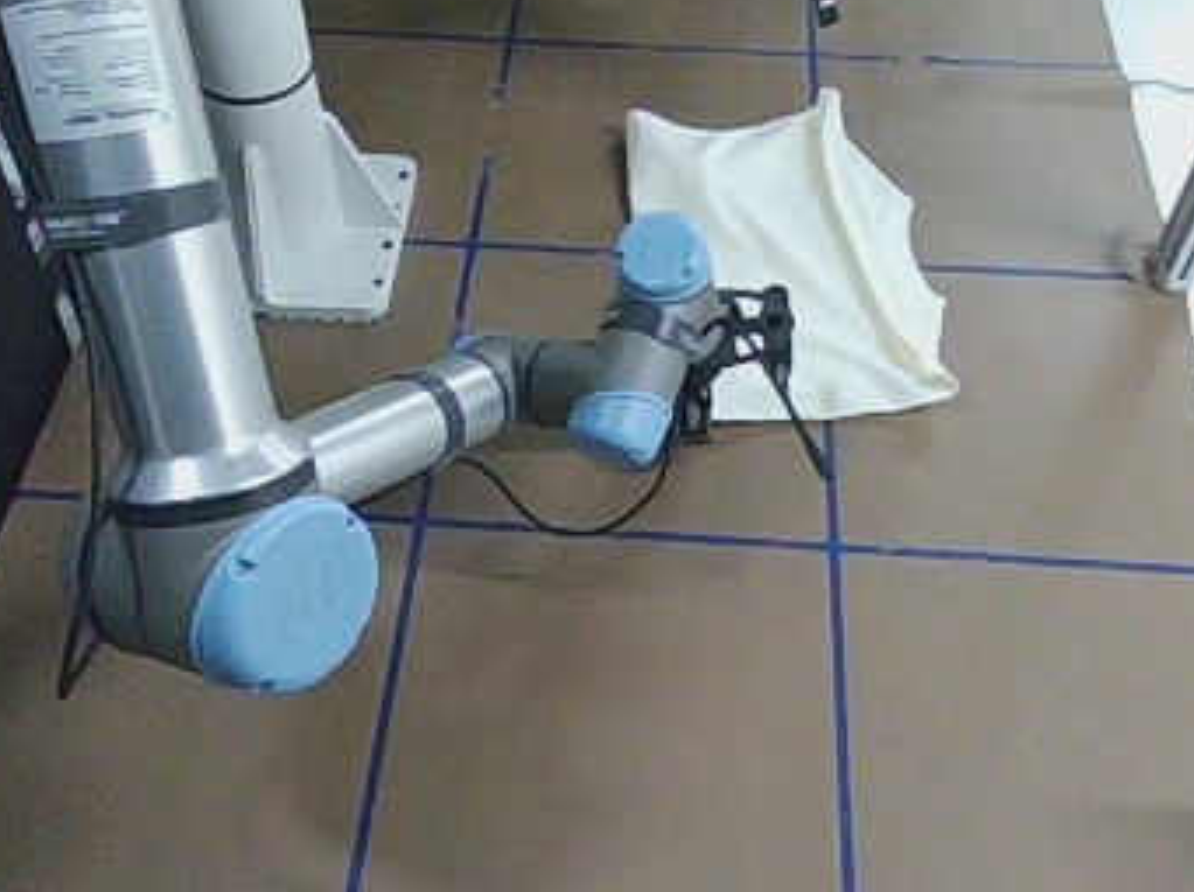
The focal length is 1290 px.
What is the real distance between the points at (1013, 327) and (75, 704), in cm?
102.6
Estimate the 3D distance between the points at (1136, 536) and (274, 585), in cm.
88.6
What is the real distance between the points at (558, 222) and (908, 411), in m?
0.47
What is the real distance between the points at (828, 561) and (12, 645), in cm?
75.2
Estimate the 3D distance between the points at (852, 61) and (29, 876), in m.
1.37
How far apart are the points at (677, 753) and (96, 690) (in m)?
0.52
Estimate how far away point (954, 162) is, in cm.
157.8
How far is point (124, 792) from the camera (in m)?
1.09
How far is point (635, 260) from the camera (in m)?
1.01
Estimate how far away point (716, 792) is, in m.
1.09
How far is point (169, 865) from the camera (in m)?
1.05
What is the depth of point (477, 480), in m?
1.28
